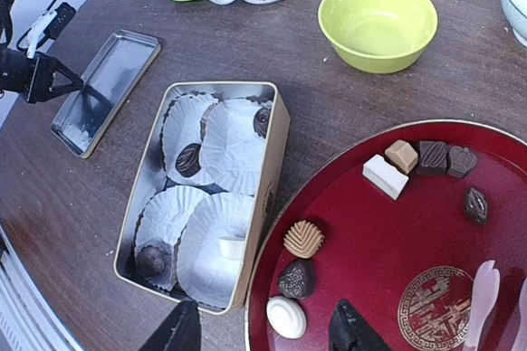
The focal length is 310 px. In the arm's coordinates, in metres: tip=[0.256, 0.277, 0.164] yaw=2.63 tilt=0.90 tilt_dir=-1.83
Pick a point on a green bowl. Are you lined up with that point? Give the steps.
Green bowl: at (378, 22)
Going straight down, the gripper lands at: (319, 297)
Gap right in the picture ≈ 0.093 m
Gap up in the picture ≈ 0.257 m
Picture right, in the arm's axes = (cos(yaw), sin(yaw)) = (cos(2.63), sin(2.63)) = (-0.872, 0.490)
Picture up, in the arm's axes = (-sin(yaw), cos(yaw)) = (-0.490, -0.872)
Move = gap right × picture right + gap up × picture up = 0.093 × (-0.872, 0.490) + 0.257 × (-0.490, -0.872) = (-0.207, -0.179) m
Target = tip + move = (0.256, 0.277) + (-0.207, -0.179) = (0.049, 0.098) m
Distance to move = √((-0.207)² + (-0.179)²) = 0.274 m
Lined up (within 0.02 m)? 0.274 ≥ 0.02, so no
